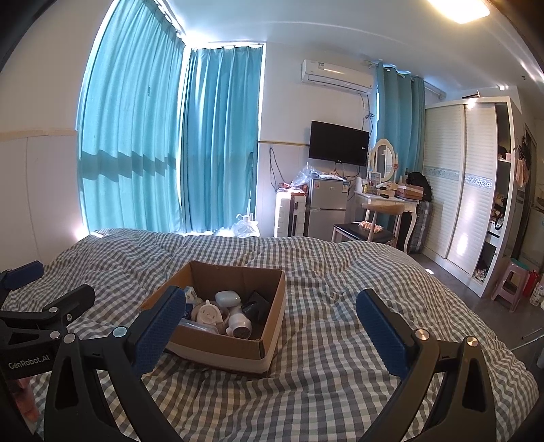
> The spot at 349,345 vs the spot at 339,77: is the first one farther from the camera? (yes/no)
No.
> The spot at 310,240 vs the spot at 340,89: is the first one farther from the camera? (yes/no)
No.
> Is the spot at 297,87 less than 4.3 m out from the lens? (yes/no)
Yes.
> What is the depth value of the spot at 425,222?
Roughly 2.15 m.
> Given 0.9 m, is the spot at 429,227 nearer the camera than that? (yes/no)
No.
